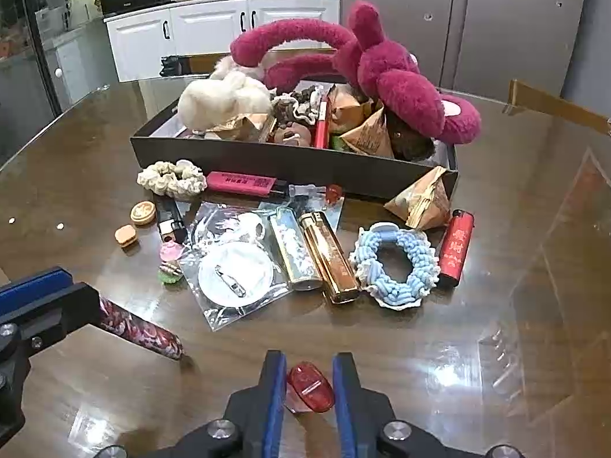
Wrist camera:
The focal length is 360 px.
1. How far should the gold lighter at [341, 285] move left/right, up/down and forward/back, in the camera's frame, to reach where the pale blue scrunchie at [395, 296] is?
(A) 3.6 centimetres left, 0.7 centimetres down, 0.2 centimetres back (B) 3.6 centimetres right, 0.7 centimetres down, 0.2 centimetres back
(B) 3.6 centimetres right, 0.7 centimetres down, 0.2 centimetres back
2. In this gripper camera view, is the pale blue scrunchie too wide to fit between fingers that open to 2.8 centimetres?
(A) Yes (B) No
(A) Yes
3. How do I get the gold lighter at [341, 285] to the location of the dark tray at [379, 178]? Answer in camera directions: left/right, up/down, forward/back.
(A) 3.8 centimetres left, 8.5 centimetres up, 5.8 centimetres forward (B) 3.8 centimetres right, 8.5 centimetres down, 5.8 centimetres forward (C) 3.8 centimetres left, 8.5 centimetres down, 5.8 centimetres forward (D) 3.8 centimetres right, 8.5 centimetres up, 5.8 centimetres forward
(D) 3.8 centimetres right, 8.5 centimetres up, 5.8 centimetres forward
